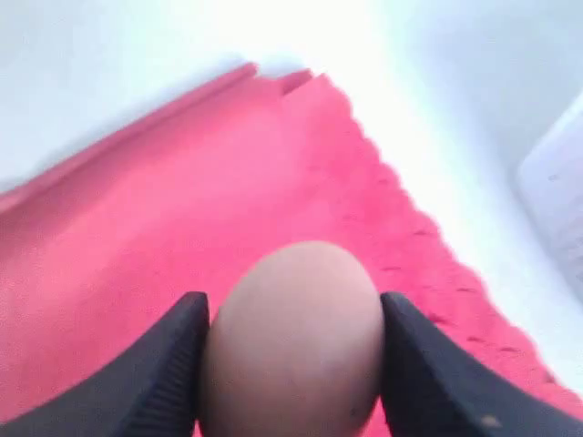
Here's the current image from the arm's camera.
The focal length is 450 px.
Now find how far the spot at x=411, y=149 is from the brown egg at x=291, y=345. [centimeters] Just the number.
23
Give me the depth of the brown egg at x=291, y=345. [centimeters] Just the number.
9
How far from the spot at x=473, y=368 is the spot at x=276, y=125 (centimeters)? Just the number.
21
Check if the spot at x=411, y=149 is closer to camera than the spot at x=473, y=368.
no
